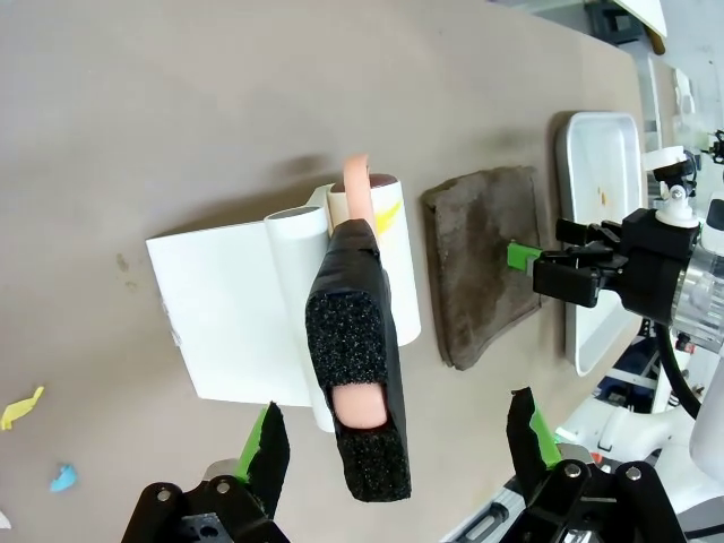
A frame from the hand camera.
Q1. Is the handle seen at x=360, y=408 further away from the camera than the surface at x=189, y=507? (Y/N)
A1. Y

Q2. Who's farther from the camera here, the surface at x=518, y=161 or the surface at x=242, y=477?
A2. the surface at x=518, y=161

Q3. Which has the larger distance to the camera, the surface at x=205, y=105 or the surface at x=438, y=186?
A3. the surface at x=438, y=186

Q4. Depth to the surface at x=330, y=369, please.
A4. 4.5 inches

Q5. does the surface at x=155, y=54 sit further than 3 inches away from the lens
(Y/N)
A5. Y

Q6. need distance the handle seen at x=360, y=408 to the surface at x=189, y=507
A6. 2.3 inches

